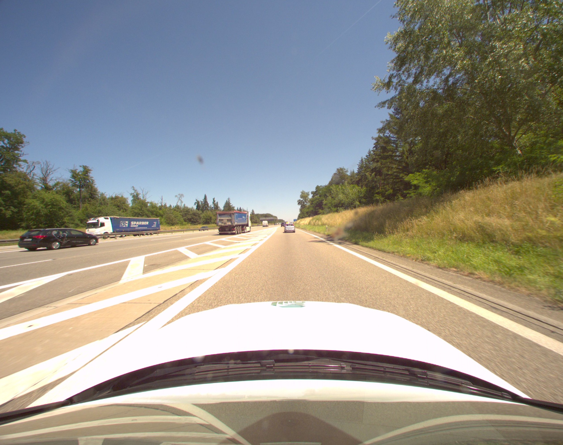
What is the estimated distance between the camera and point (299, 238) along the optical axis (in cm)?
2103

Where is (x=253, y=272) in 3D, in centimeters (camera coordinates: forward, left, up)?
(666, 102, -159)

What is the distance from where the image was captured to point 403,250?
29.4 feet

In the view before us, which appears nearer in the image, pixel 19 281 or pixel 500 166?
pixel 19 281

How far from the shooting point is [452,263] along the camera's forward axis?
6.26 metres

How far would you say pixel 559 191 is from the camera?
6340 mm

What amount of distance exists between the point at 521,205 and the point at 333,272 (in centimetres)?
748

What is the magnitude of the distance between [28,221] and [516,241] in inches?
3402

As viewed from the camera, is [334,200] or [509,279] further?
[334,200]

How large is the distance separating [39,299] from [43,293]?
45 cm

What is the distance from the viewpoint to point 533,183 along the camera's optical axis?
7875mm

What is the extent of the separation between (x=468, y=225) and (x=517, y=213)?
1.53 m

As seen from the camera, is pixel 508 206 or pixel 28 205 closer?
pixel 508 206

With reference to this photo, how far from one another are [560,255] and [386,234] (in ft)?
29.4

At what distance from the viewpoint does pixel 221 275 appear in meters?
6.29

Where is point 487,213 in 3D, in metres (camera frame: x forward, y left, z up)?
(8.64, -8.28, 0.32)

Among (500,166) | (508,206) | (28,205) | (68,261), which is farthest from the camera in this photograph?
(28,205)

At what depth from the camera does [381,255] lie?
366 inches

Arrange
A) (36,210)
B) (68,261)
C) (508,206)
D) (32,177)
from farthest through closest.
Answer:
(32,177), (36,210), (68,261), (508,206)

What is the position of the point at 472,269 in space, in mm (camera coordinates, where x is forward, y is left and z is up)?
(5616, -4982, -1266)

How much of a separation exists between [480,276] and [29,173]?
363 feet

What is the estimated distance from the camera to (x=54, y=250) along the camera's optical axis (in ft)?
48.1

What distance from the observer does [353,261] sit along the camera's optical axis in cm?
800
